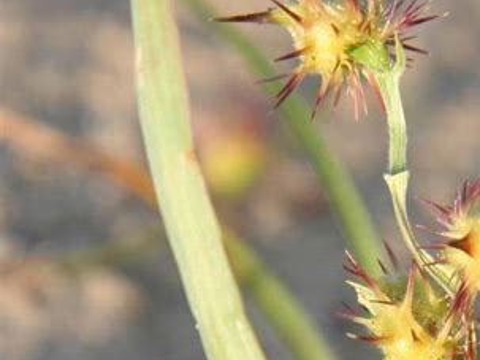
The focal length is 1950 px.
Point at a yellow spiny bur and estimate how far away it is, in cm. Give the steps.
Pixel: (339, 26)
Endpoints: (220, 18), (430, 19)
Size in the image = √((430 − 220)² + (19 − 18)²) = 210 px
True size ≈ 1.0 cm
Depth = focal length × true size / size in the image = 1950 × 1.0 / 210 = 9.3 cm
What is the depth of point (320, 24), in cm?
9.7
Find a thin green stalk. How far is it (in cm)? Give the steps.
Pixel: (401, 164)
Endpoints: (398, 43), (439, 284)
Size in the image = √((439 − 398)² + (284 − 43)²) = 244 px
True size ≈ 1.2 cm
Depth = focal length × true size / size in the image = 1950 × 1.2 / 244 = 9.6 cm
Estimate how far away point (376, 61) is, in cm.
9.8
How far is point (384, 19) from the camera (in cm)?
9.8
